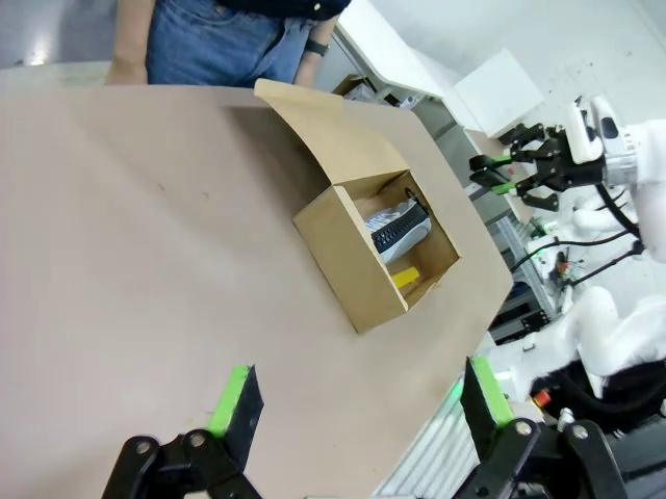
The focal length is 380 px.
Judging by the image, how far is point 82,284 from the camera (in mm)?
287

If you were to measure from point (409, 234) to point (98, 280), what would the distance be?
1.317ft

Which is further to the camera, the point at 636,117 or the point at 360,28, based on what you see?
the point at 636,117

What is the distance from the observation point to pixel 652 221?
15.69 inches

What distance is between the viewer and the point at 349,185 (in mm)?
508

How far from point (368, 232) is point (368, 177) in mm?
85

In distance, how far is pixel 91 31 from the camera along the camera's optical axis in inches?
51.91

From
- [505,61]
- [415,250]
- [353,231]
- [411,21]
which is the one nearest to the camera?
[353,231]

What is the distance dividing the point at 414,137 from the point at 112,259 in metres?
0.832

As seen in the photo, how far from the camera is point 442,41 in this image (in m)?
2.529

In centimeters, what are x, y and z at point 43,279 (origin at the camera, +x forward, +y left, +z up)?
(26.1, 25.4, -2.1)

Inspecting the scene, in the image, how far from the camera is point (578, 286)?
216.1 centimetres

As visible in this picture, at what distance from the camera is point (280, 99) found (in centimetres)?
51.4

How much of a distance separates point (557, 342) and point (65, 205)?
0.975 m

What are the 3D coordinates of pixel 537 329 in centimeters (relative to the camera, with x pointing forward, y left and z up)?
(194.8, -118.7, -43.1)

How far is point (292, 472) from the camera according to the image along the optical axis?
0.343 m

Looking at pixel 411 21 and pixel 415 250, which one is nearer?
pixel 415 250

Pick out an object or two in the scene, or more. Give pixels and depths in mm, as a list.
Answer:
- box [338, 251]: 478 mm
